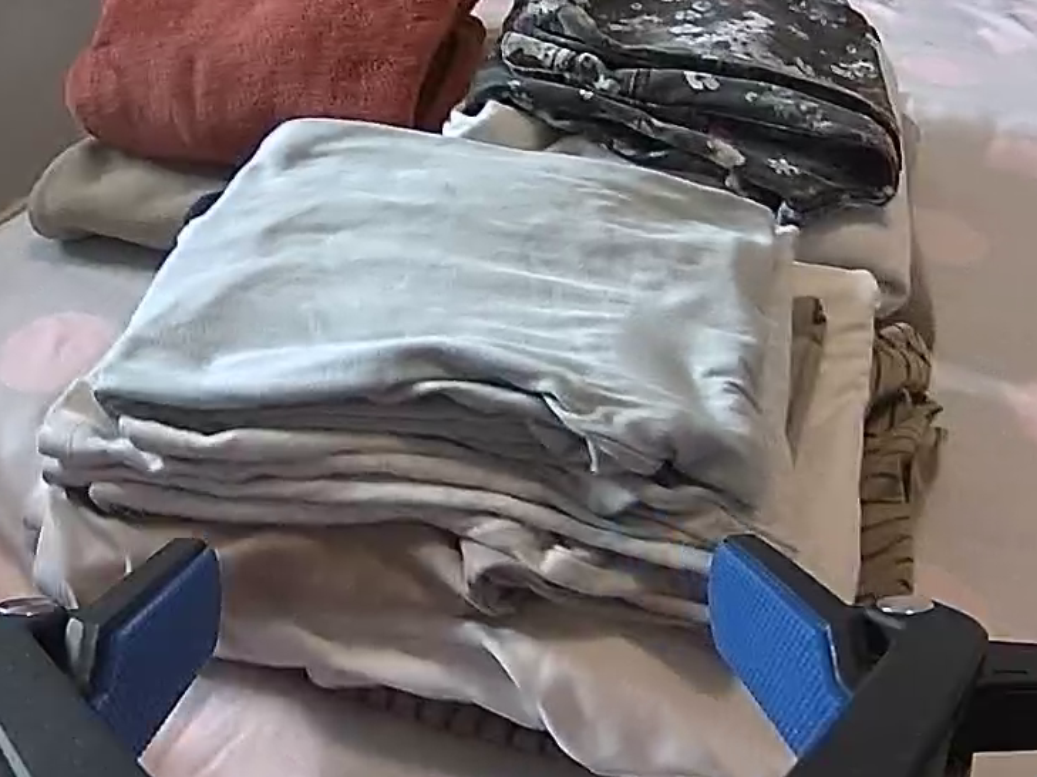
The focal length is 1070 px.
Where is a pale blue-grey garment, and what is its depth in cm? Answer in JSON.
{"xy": [572, 313], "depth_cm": 39.7}
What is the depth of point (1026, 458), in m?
0.498
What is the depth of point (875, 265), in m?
0.543
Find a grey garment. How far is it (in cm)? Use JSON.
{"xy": [97, 192], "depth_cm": 63.9}
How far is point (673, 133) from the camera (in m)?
0.538
